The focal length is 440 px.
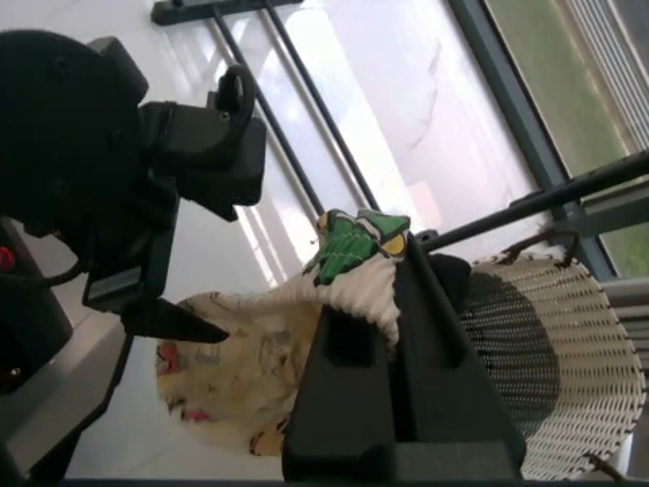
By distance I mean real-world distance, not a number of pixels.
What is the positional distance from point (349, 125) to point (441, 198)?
1.123ft

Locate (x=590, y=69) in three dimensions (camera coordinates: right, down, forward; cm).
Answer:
(78.1, -51.1, 125.0)

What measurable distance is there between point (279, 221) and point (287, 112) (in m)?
0.286

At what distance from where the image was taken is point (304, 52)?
1.172 meters

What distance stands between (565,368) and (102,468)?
91.8 centimetres

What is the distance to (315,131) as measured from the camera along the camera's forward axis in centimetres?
112.7

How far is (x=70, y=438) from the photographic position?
56.4 cm

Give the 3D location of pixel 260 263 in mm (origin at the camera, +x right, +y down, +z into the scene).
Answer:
(-141, 44, 986)

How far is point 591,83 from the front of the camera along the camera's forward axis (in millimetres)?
1261

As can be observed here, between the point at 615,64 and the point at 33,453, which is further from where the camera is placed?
the point at 615,64

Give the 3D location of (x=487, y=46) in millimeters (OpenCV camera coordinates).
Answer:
(531, -640, 1401)

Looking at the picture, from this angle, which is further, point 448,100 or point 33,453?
point 448,100

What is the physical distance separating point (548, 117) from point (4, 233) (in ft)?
4.813

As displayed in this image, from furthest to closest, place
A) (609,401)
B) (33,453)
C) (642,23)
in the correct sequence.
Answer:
(642,23) > (609,401) > (33,453)

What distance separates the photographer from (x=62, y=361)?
0.565 m

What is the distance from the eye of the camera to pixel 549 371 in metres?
0.917

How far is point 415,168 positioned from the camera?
1.248 m

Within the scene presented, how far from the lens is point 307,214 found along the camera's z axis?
106.3cm

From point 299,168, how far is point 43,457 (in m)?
0.748

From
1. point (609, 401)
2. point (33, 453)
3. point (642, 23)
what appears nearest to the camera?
point (33, 453)

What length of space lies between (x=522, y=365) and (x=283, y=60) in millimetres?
944

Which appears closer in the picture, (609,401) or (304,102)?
(609,401)

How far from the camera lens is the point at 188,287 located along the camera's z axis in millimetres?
907
